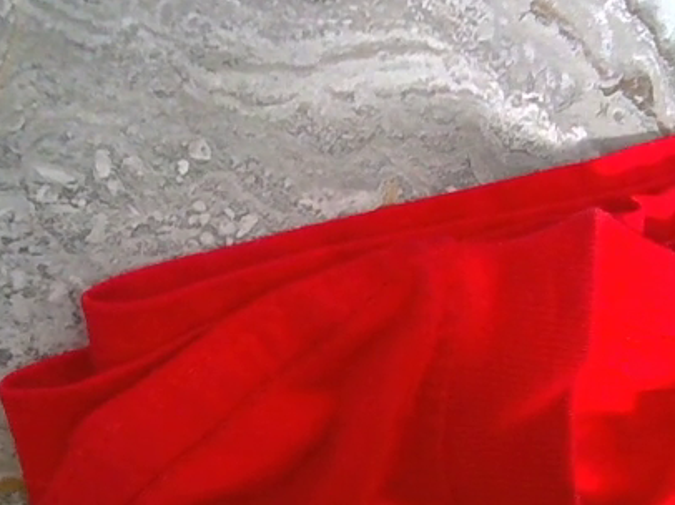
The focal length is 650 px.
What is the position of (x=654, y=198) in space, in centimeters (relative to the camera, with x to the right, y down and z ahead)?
(5.9, -1.0, 12.6)

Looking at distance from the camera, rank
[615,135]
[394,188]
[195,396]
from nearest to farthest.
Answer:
[195,396]
[394,188]
[615,135]

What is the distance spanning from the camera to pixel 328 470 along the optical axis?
8.8 cm

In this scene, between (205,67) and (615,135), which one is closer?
(205,67)

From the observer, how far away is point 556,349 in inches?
3.81

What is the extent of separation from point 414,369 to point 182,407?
1.30 inches

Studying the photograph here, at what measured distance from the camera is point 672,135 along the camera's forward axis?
143 millimetres

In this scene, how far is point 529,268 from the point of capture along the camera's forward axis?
0.325ft

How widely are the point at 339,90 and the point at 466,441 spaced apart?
0.186 feet

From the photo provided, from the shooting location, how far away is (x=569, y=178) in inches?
4.87

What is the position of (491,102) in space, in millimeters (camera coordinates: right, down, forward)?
(27, -26, 119)

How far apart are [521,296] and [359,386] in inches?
1.10

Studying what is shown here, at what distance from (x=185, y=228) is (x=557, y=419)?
61 millimetres

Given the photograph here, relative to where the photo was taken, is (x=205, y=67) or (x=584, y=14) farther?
(x=584, y=14)

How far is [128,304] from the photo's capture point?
8.5 centimetres

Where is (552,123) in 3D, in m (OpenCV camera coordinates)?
(0.040, -0.024, 0.126)

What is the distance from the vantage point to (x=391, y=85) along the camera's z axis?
10.8cm

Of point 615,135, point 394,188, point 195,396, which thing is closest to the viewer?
point 195,396

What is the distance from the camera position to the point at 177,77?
0.299 ft

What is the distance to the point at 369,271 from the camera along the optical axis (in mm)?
94

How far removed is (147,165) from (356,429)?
4.7 centimetres
